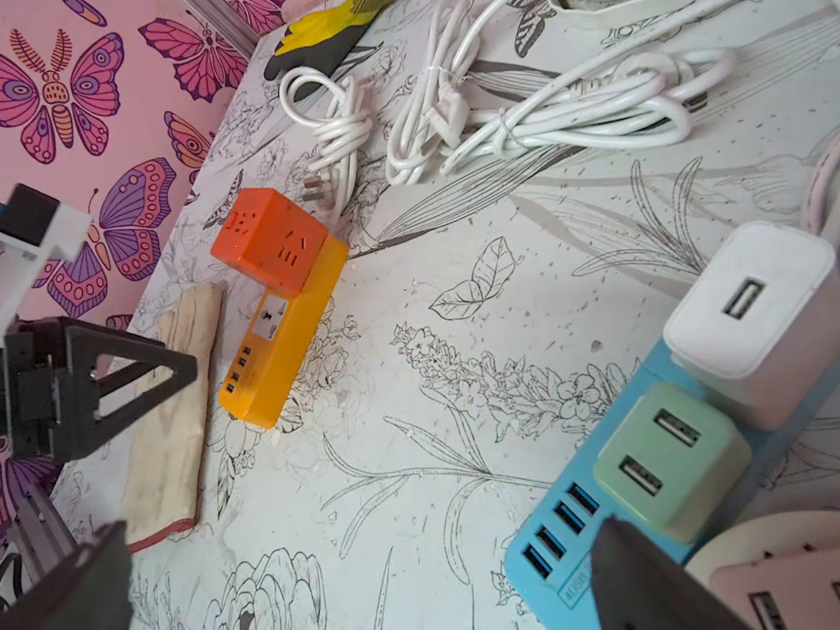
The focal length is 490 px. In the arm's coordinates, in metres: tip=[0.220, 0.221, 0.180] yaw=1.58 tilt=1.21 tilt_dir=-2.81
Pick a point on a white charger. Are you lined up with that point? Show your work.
White charger: pixel (751, 301)
Where the gripper would land if lowered vertically: (628, 610)
Offset right in the image ≈ 0.080 m
Offset up in the image ≈ 0.064 m
Image right, in the arm's axes = (cos(yaw), sin(yaw)) = (cos(1.58), sin(1.58)) = (-0.009, 1.000)
Image up, in the arm's axes = (-sin(yaw), cos(yaw)) = (-1.000, -0.009)
Move = offset right × image right + offset up × image up = 0.080 × (-0.009, 1.000) + 0.064 × (-1.000, -0.009) = (-0.065, 0.079) m
Target = tip + move = (0.220, 0.221) + (-0.065, 0.079) = (0.155, 0.300) m
Length of the move = √((-0.065)² + 0.079²) = 0.102 m
Lined up (within 0.02 m)? 0.102 ≥ 0.02, so no
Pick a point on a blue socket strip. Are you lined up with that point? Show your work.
Blue socket strip: pixel (559, 572)
Where the gripper would land if lowered vertically: (628, 610)
Offset right in the image ≈ -0.014 m
Offset up in the image ≈ 0.011 m
Image right, in the arm's axes = (cos(yaw), sin(yaw)) = (cos(1.58), sin(1.58)) = (-0.009, 1.000)
Image up, in the arm's axes = (-sin(yaw), cos(yaw)) = (-1.000, -0.009)
Move = offset right × image right + offset up × image up = -0.014 × (-0.009, 1.000) + 0.011 × (-1.000, -0.009) = (-0.011, -0.014) m
Target = tip + move = (0.220, 0.221) + (-0.011, -0.014) = (0.209, 0.207) m
Length of the move = √((-0.011)² + (-0.014)²) = 0.018 m
Lined up (within 0.02 m)? 0.018 < 0.02, so yes
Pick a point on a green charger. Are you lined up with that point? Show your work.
Green charger: pixel (669, 458)
Where the gripper would land if lowered vertically: (628, 610)
Offset right in the image ≈ 0.043 m
Offset up in the image ≈ 0.032 m
Image right, in the arm's axes = (cos(yaw), sin(yaw)) = (cos(1.58), sin(1.58)) = (-0.009, 1.000)
Image up, in the arm's axes = (-sin(yaw), cos(yaw)) = (-1.000, -0.009)
Move = offset right × image right + offset up × image up = 0.043 × (-0.009, 1.000) + 0.032 × (-1.000, -0.009) = (-0.032, 0.043) m
Target = tip + move = (0.220, 0.221) + (-0.032, 0.043) = (0.188, 0.264) m
Length of the move = √((-0.032)² + 0.043²) = 0.054 m
Lined up (within 0.02 m)? 0.054 ≥ 0.02, so no
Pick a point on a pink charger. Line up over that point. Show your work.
Pink charger: pixel (827, 607)
Where the gripper would land if lowered vertically: (628, 610)
Offset right in the image ≈ 0.066 m
Offset up in the image ≈ -0.006 m
Image right, in the arm's axes = (cos(yaw), sin(yaw)) = (cos(1.58), sin(1.58)) = (-0.009, 1.000)
Image up, in the arm's axes = (-sin(yaw), cos(yaw)) = (-1.000, -0.009)
Move = offset right × image right + offset up × image up = 0.066 × (-0.009, 1.000) + (-0.006) × (-1.000, -0.009) = (0.005, 0.066) m
Target = tip + move = (0.220, 0.221) + (0.005, 0.066) = (0.225, 0.287) m
Length of the move = √(0.005² + 0.066²) = 0.066 m
Lined up to begin with (within 0.02 m)? 0.066 ≥ 0.02, so no
